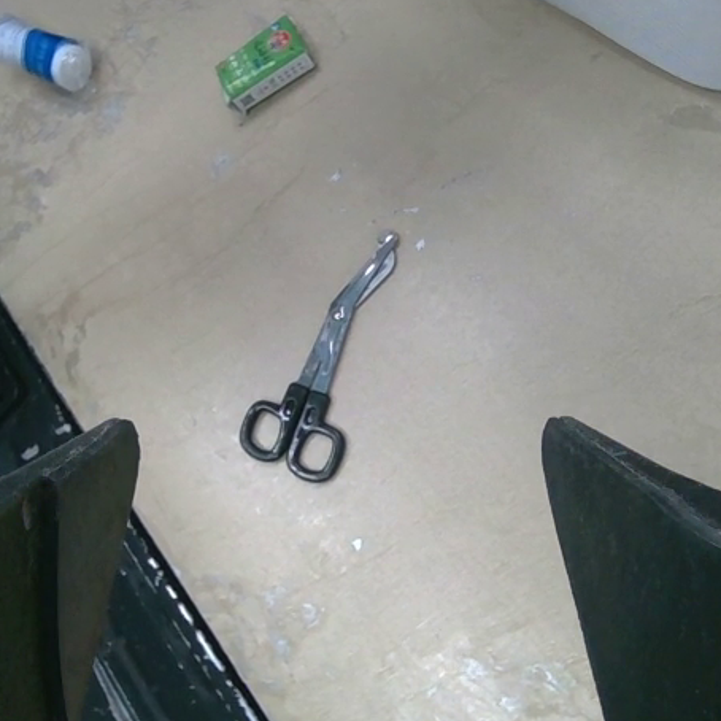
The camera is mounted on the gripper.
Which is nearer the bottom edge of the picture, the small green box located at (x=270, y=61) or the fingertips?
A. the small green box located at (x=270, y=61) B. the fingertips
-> B
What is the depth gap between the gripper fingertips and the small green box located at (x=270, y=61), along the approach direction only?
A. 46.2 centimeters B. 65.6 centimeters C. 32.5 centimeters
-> C
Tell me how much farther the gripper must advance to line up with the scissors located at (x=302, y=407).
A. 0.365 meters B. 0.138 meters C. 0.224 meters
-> B
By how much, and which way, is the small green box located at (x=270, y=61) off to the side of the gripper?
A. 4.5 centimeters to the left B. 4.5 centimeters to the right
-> A
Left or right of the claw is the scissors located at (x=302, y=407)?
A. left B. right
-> A
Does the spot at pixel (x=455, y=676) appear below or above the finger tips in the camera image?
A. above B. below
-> B
